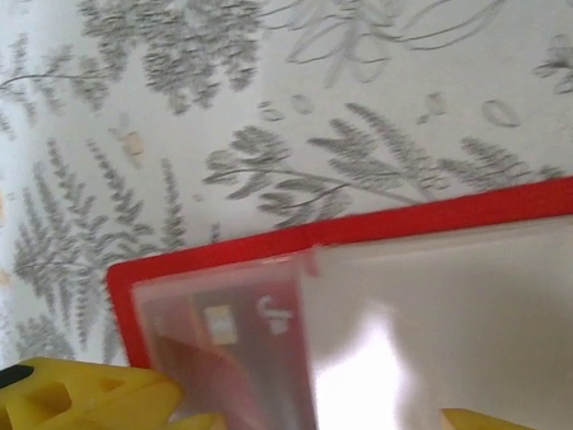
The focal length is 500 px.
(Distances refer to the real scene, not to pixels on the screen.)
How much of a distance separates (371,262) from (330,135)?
0.031 metres

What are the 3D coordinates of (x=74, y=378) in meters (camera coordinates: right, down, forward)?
(-0.055, 0.043, 0.131)

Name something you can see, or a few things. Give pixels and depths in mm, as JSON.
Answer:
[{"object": "card holder", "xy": [487, 309], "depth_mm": 95}]

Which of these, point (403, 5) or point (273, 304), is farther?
point (273, 304)

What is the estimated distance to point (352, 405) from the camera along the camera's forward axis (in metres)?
0.118

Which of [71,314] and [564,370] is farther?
[71,314]

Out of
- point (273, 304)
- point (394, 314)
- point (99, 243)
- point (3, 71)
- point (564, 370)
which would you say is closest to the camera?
point (564, 370)

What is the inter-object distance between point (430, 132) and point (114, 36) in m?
0.112

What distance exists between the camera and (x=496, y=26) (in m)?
0.090

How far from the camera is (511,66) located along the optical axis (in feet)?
0.292

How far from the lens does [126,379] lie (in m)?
0.131

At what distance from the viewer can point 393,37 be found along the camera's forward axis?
10.3 cm

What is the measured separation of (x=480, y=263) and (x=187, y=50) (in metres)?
0.099

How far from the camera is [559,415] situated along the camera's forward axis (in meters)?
0.088

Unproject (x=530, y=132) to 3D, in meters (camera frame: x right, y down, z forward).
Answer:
(0.045, -0.015, 0.089)

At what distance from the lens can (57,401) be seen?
132 millimetres

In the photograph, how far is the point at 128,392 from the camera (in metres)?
0.127

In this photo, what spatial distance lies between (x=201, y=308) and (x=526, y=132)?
3.96 inches
